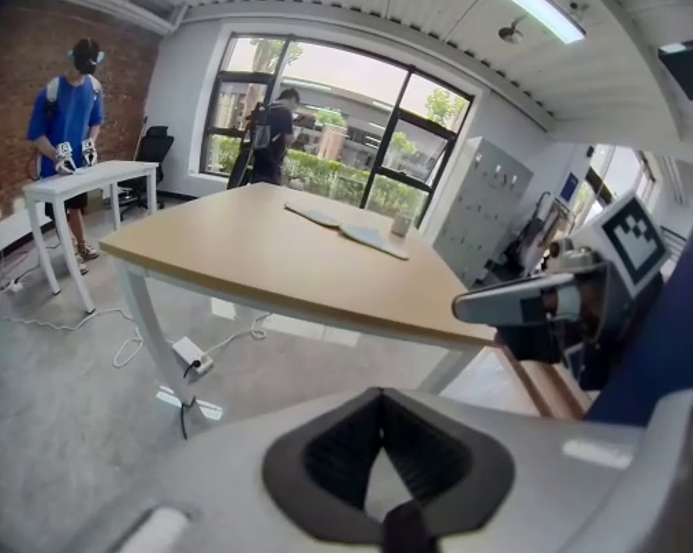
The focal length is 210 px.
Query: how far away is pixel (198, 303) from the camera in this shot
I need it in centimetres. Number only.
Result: 116.2
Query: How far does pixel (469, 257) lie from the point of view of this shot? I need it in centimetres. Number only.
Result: 237.4
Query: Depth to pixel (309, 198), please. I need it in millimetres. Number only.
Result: 1077
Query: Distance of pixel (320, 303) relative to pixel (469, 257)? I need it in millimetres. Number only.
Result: 2609
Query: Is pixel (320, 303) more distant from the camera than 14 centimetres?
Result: yes
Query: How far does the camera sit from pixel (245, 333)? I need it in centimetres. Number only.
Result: 108.4
